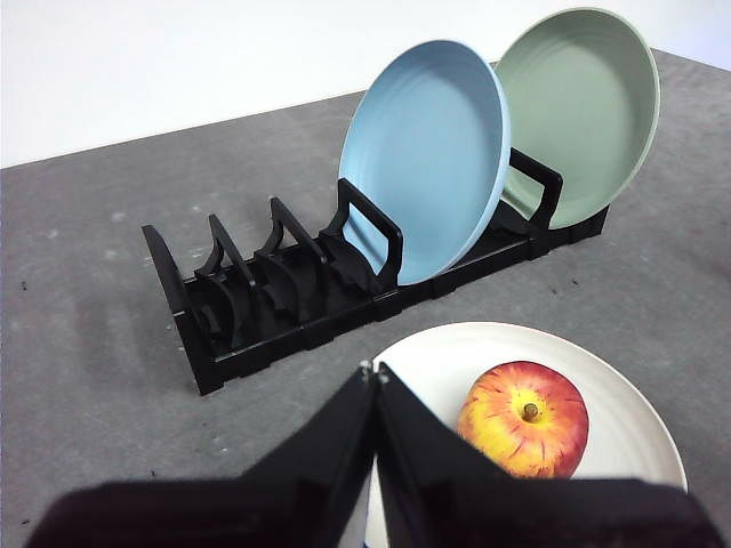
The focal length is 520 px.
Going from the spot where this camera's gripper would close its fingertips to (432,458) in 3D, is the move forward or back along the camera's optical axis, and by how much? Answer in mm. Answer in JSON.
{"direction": "back", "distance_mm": 40}

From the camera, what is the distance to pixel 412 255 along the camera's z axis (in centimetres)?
43.1

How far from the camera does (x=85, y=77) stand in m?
0.649

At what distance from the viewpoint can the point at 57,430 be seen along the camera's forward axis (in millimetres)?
352

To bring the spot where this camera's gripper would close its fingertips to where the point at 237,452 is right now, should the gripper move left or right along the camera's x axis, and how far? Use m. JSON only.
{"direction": "left", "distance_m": 0.090}

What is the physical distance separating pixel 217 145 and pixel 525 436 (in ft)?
1.889

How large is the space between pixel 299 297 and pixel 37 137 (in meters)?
0.481

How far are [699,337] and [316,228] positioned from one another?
0.354 meters

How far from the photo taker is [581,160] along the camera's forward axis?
48.6 centimetres

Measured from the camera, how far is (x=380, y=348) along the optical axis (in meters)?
0.406

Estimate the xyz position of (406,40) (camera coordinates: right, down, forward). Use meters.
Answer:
(0.051, -0.376, 0.834)

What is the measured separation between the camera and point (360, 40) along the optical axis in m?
0.797

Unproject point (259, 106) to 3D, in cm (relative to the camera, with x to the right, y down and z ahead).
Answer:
(-17.1, -25.2, 77.9)

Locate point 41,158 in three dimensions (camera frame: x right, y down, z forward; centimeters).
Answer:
(-43.1, -15.2, 67.5)

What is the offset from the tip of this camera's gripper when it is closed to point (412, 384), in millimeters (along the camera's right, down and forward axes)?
(26, 47, 238)

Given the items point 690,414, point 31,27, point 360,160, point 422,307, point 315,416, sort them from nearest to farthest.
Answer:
point 315,416 → point 690,414 → point 422,307 → point 360,160 → point 31,27

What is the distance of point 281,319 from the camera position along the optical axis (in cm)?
41.1

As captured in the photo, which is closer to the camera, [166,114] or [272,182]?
[272,182]

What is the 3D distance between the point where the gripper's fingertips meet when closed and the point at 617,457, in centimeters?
25.6

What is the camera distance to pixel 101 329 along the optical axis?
0.428 metres

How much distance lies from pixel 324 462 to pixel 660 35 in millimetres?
1244

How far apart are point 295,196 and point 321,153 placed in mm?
109

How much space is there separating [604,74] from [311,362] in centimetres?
36.1

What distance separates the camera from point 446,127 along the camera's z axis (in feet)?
1.418

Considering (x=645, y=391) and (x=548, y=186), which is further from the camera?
(x=548, y=186)

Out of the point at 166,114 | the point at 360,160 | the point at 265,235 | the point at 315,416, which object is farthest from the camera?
the point at 166,114

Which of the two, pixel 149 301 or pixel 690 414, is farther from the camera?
pixel 149 301
